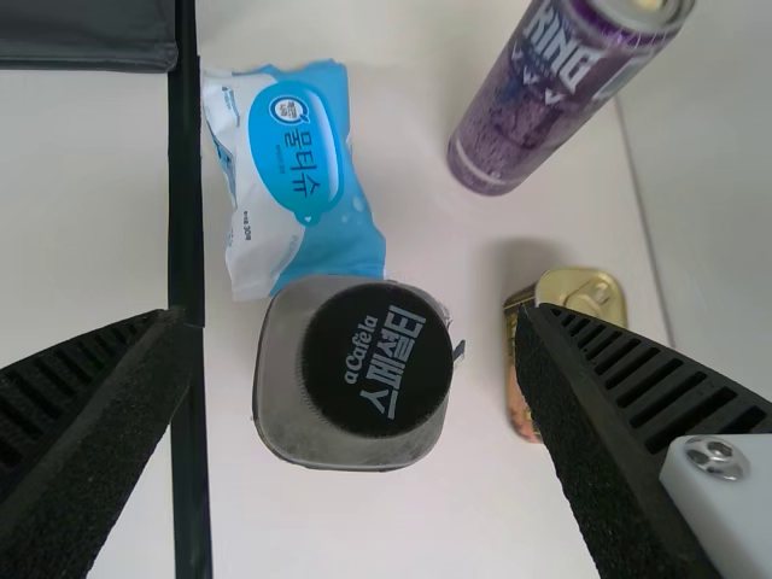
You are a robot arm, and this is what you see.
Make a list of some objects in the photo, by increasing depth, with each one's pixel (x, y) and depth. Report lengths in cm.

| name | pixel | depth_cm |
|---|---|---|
| purple aluminum can | [565, 59] | 19.9 |
| blue wet wipes pack | [281, 140] | 24.2 |
| black strap | [192, 532] | 24.6 |
| gold rectangular tin can | [595, 293] | 26.9 |
| dark gray fabric case | [120, 35] | 27.7 |

